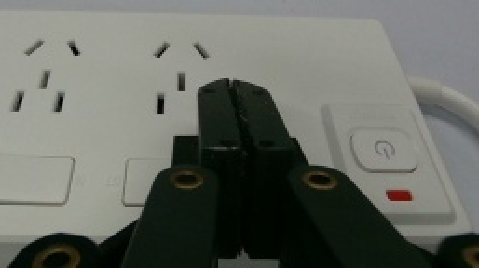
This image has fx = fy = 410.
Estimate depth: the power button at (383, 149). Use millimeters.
Approximately 114 millimeters.
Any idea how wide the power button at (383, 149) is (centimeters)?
Maybe 1.7 centimeters.
